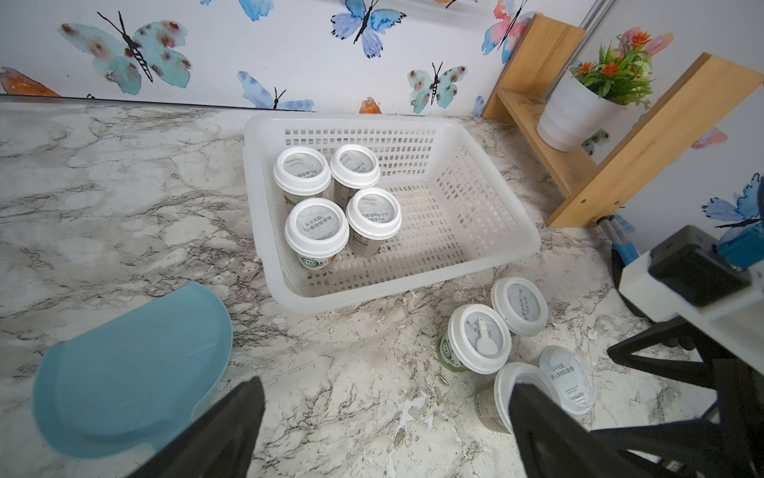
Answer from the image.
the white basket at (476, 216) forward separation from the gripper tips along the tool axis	33.3 centimetres
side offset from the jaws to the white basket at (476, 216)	14.3 centimetres right
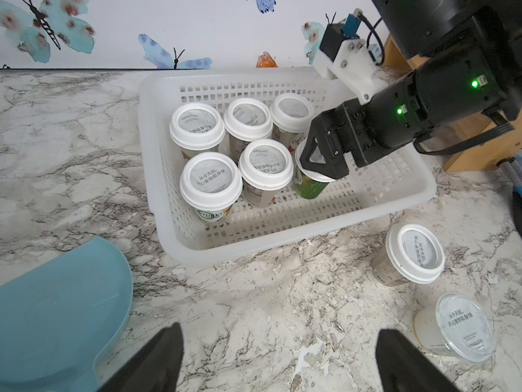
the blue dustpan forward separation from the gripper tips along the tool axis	11.8 centimetres
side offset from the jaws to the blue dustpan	24.4 centimetres left
